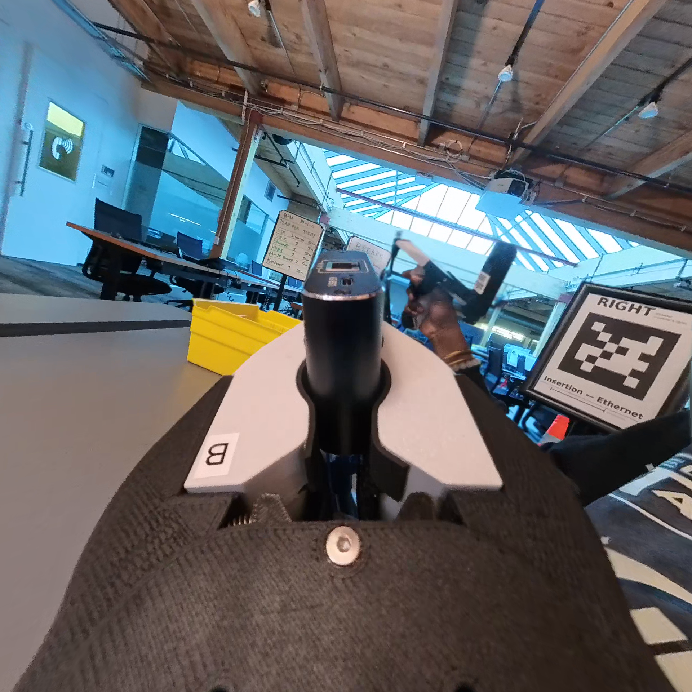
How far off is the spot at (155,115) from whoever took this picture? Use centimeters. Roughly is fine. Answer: 450 cm
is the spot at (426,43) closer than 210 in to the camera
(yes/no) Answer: yes
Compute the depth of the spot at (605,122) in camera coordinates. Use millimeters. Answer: 2925 mm
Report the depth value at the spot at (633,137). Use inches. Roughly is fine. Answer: 117 in
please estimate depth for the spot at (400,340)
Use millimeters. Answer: 111 mm
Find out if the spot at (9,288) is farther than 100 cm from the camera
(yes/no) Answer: yes
